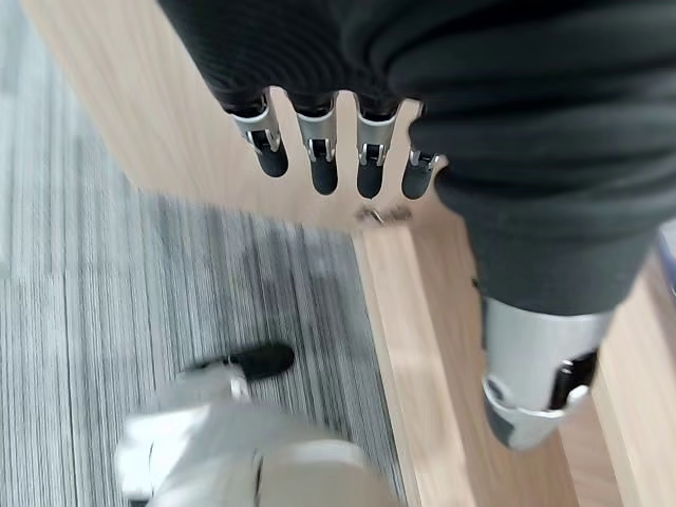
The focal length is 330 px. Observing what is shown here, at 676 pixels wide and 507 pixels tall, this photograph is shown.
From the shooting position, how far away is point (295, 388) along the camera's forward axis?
61.2 centimetres

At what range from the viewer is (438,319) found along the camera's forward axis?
2.123ft

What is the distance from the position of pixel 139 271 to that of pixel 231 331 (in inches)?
7.44

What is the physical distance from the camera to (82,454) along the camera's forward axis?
50.3 centimetres

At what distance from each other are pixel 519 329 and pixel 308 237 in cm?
63.5

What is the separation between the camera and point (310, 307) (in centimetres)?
65.4

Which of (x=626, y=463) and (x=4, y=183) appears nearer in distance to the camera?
(x=626, y=463)

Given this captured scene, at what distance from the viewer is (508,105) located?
0.155 ft

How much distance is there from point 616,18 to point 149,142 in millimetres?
507

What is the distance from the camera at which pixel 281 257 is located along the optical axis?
659mm

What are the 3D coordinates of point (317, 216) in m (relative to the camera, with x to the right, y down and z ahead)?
(-0.054, -0.101, 0.606)

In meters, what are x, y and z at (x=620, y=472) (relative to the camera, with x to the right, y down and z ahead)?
(0.216, 0.160, 0.260)

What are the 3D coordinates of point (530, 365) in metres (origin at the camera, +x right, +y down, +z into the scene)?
(0.038, 0.020, 0.069)

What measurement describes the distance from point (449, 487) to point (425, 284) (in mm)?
360

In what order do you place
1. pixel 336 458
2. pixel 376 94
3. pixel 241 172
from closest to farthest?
1. pixel 376 94
2. pixel 336 458
3. pixel 241 172

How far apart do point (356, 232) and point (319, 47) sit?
0.612 meters

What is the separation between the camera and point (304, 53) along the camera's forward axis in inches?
2.56

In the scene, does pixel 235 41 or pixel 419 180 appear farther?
pixel 419 180

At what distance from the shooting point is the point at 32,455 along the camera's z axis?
485mm

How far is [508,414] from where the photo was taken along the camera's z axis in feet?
0.265

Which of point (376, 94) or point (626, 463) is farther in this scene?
point (626, 463)

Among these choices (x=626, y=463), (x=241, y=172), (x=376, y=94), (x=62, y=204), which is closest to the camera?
(x=376, y=94)

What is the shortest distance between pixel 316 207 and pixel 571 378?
20.80 inches
